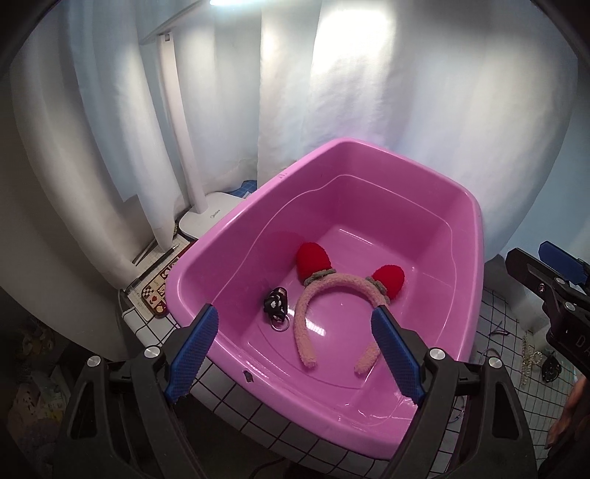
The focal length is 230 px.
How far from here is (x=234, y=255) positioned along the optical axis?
23.4 centimetres

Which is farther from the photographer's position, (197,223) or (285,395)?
(197,223)

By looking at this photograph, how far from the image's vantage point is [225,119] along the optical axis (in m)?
0.383

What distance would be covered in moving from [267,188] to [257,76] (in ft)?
1.026

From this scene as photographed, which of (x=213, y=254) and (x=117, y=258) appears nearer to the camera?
(x=213, y=254)

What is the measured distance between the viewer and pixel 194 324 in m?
0.089

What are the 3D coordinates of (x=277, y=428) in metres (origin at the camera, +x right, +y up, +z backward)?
(-0.024, -0.245, -0.232)

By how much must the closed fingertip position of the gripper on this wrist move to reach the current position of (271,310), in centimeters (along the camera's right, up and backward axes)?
(-3.4, -5.7, -18.6)

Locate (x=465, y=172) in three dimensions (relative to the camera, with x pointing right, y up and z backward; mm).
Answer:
(264, 115, -263)

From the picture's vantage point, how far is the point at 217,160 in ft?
1.407

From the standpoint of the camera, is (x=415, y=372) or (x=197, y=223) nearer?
(x=415, y=372)

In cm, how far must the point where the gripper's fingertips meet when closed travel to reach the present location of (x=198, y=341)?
6.1

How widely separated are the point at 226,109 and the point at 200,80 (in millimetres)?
100

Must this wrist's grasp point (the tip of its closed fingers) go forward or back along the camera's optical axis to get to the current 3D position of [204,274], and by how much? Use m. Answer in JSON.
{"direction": "forward", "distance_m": 0.069}

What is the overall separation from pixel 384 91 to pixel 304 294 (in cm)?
32.1

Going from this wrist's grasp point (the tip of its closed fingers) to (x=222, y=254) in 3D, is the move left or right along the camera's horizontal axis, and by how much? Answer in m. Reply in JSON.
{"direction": "left", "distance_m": 0.072}

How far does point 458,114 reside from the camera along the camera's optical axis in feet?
0.757

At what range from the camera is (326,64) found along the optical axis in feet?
0.787

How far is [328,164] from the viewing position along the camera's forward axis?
32.5 cm

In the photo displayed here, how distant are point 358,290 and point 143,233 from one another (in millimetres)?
440

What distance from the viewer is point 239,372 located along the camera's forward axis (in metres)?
0.127

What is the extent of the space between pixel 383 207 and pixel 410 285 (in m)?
0.150

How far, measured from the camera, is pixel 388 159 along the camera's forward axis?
12.45 inches

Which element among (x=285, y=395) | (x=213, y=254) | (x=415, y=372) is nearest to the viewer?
(x=415, y=372)

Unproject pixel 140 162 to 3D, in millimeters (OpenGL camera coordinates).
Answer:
(-234, 128, -265)

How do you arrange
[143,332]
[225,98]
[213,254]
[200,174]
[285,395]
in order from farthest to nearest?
[200,174] > [225,98] > [143,332] > [213,254] > [285,395]

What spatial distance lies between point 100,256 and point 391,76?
0.523 meters
